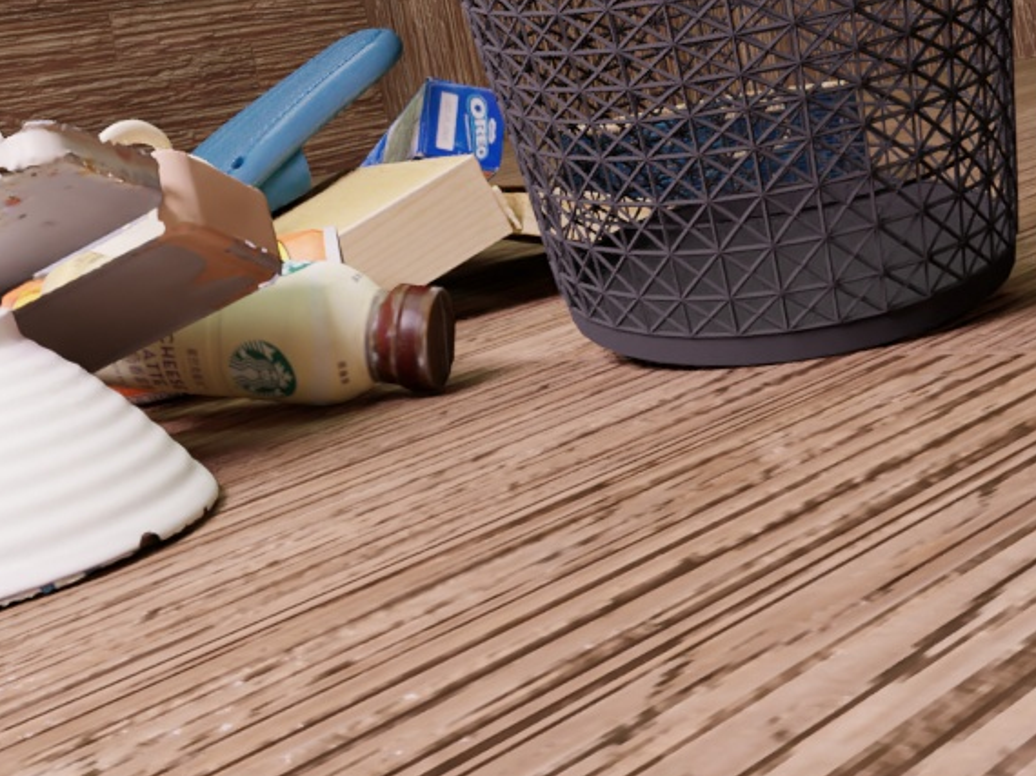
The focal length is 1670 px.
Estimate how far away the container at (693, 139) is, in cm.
111.5
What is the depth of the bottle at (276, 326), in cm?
65.6
